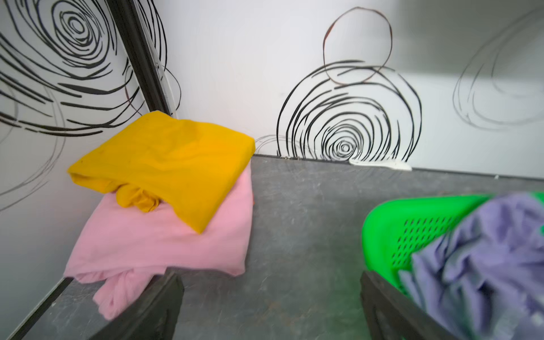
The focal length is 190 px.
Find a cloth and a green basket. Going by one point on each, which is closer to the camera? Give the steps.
Cloth: at (180, 162), depth ≈ 24.9 cm
Green basket: at (403, 225), depth ≈ 21.9 cm
Compare the depths: 21.9 < 24.9
Closer: green basket
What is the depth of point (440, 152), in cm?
42.5
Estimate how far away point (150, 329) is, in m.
0.074
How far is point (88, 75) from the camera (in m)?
0.308
